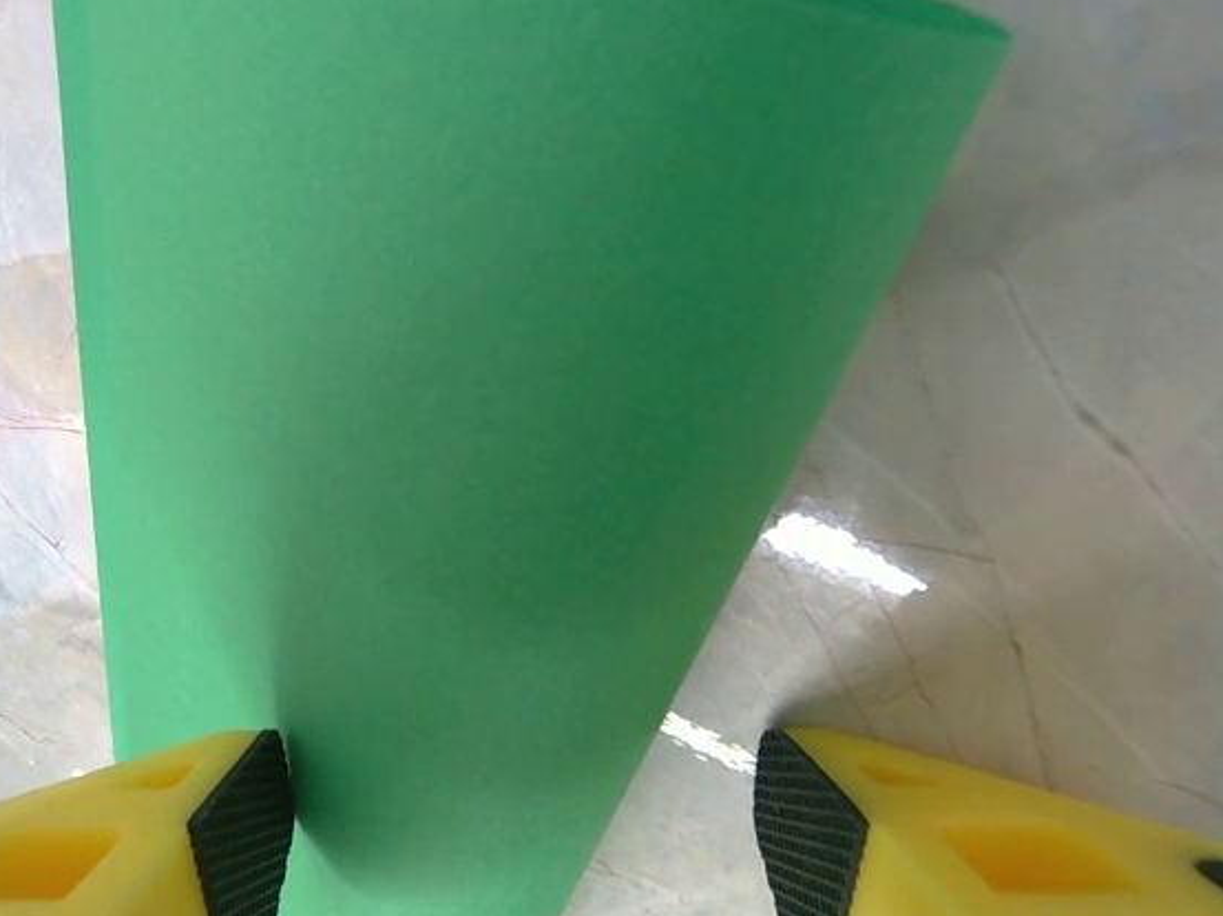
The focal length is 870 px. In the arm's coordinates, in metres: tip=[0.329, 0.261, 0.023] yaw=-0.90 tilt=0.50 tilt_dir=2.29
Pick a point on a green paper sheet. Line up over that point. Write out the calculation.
Green paper sheet: pixel (494, 231)
Spot straight below the gripper: (548, 739)
Offset right in the picture: about -0.004 m
Offset up in the picture: about 0.056 m
Picture right, in the arm's axes = (cos(yaw), sin(yaw)) = (cos(-0.90), sin(-0.90)) = (0.622, -0.783)
Picture up, in the arm's axes = (-sin(yaw), cos(yaw)) = (0.783, 0.622)
Move = offset right * picture right + offset up * picture up = -0.004 * (0.622, -0.783) + 0.056 * (0.783, 0.622) = (0.041, 0.038) m
New position = tip + move = (0.329, 0.261) + (0.041, 0.038) = (0.370, 0.299) m
Length of the move = sqrt(0.041^2 + 0.038^2) = 0.056 m
Lined up before the move (within 0.02 m)? 0.056 >= 0.02, so no
